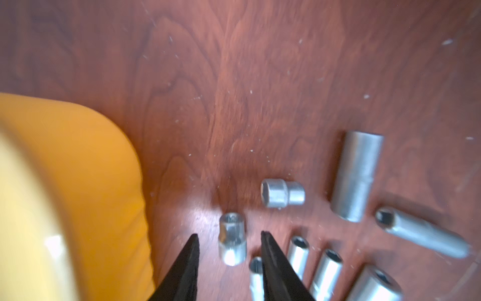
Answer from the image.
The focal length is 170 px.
How far from the tips of my gripper is the short socket located at <232, 242> in m? Number only.
0.005
